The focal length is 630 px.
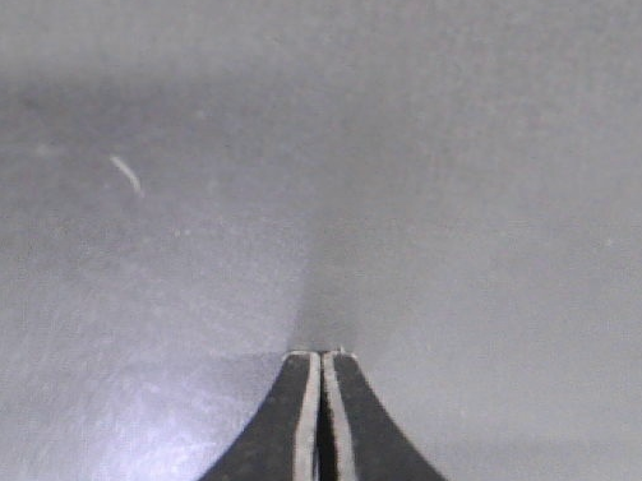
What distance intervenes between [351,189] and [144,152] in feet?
0.104

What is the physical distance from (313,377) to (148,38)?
2.25 inches

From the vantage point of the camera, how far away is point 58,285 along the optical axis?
102 millimetres

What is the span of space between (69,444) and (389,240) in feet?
0.247

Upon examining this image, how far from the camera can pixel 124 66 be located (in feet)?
0.282

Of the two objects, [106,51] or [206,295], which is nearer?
[106,51]

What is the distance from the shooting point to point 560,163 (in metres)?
0.102

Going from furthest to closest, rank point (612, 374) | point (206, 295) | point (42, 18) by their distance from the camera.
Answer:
point (612, 374) > point (206, 295) > point (42, 18)

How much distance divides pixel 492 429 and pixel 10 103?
4.48 inches

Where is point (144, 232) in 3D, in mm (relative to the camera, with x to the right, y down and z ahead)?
(-28, -1, 99)

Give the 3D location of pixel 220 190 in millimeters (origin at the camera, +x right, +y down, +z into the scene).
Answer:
(-16, -8, 97)

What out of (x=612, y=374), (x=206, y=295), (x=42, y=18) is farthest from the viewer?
(x=612, y=374)

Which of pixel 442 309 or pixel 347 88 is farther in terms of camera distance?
pixel 442 309

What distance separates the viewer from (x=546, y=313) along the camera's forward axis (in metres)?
0.120

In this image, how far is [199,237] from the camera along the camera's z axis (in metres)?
0.101

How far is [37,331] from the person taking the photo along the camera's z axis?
10.6cm

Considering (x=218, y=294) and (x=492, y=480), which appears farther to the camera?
(x=492, y=480)

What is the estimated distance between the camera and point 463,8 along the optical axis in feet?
0.284

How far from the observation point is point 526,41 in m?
0.090

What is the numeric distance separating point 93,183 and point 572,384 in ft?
0.340

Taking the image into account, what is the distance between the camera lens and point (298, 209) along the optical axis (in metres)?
0.101

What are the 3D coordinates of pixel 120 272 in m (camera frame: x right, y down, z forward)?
(-0.032, 0.005, 0.103)

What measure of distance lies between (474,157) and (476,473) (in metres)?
0.083
